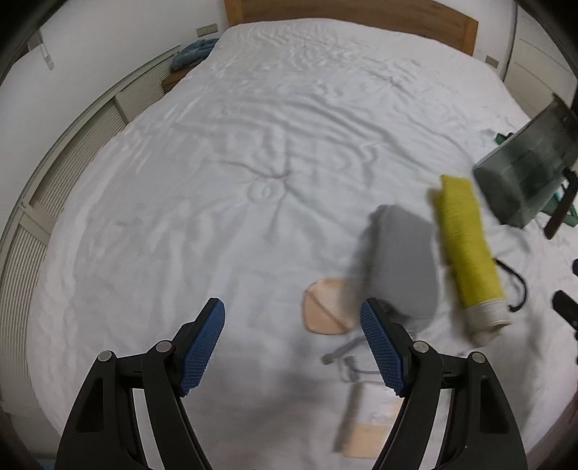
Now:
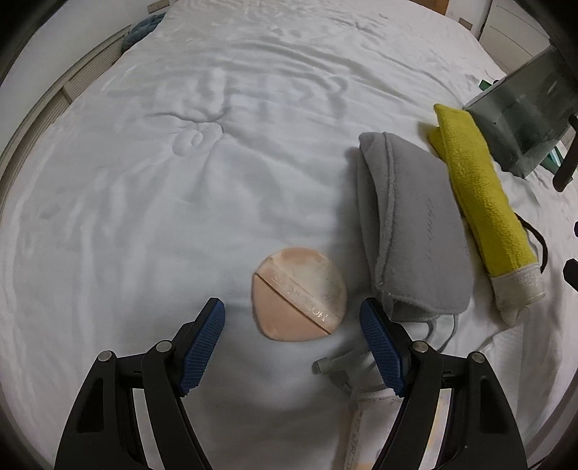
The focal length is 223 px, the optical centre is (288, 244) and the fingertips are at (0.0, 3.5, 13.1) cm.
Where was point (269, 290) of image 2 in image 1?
[314, 302]
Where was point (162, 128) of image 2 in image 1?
[236, 176]
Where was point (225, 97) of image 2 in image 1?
[286, 158]
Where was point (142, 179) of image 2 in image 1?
[225, 216]
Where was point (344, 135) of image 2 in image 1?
[370, 201]
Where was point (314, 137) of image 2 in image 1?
[349, 201]
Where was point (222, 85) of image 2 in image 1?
[282, 146]
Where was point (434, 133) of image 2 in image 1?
[439, 198]
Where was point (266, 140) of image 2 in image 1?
[317, 201]
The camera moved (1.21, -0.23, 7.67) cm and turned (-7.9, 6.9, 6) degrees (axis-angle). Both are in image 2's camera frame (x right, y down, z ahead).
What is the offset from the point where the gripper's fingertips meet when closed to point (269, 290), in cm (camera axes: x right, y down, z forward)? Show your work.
Match in image 1: (314, 302)
Lens distortion: too large to triangulate
Depth ≈ 11.3 cm
Right of the camera = (x - centre x) × depth / focal length = (269 - 288) × 11.3 / 223 = -1.0 cm
Down from the camera = (y - centre y) × depth / focal length = (290 - 244) × 11.3 / 223 = 2.3 cm
Offset = (right, down, depth) - fingertips = (-1.0, 2.3, 11.3) - (0.0, 3.5, 13.1) = (-1.0, -1.2, -1.8) cm
Between the fingers? maybe
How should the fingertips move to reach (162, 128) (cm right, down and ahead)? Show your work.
Match in image 1: (236, 176)
Lens distortion: too large to triangulate
Depth ≈ 15.7 cm
Right of the camera ≈ -11.4 cm
Down from the camera ≈ -10.4 cm
Offset = (right, down, depth) - fingertips = (-11.4, -10.4, 15.7) - (0.0, 3.5, 13.1) = (-11.4, -13.9, 2.6) cm
Between the fingers? no
